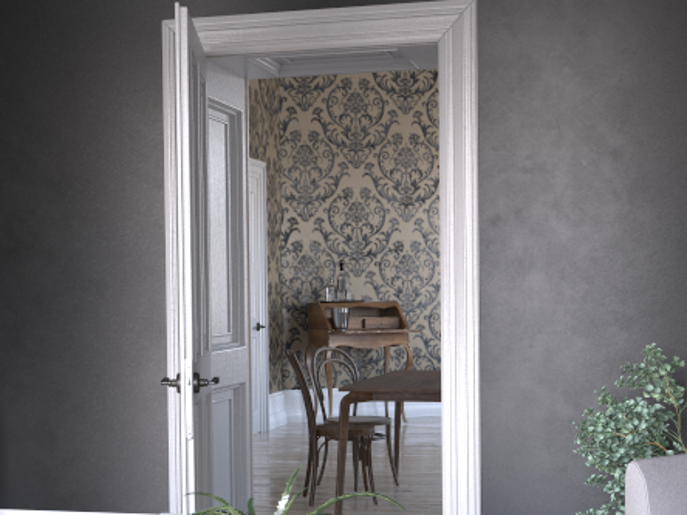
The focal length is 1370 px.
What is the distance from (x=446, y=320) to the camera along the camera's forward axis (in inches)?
229

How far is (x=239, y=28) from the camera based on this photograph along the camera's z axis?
6.03m

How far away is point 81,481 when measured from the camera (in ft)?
20.3

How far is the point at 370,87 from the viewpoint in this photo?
554 inches

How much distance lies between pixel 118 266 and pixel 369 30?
1527 mm

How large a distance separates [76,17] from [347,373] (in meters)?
8.09

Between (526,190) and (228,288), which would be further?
(228,288)

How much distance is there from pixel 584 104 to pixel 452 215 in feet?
2.29

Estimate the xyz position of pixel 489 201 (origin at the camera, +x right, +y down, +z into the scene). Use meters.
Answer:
(0.61, -0.23, 5.79)

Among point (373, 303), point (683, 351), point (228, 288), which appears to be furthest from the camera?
point (373, 303)

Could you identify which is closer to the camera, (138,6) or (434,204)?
(138,6)

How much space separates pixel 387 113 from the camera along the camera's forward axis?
46.4 feet

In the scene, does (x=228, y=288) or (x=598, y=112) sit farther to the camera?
(x=228, y=288)

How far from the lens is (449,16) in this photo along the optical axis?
5831 millimetres

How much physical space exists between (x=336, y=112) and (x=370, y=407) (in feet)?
9.87

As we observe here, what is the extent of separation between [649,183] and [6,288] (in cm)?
290

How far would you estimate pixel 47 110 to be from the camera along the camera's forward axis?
6.25 m

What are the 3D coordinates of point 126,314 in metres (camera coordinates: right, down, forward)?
(-0.98, 0.26, 6.14)

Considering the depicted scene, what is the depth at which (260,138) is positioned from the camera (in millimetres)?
13022

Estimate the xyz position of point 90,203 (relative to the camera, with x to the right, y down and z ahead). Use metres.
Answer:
(-1.15, -0.24, 6.19)

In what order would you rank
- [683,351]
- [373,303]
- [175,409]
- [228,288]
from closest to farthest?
[683,351] < [175,409] < [228,288] < [373,303]

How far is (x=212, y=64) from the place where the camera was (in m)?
6.28

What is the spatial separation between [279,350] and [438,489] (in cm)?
472
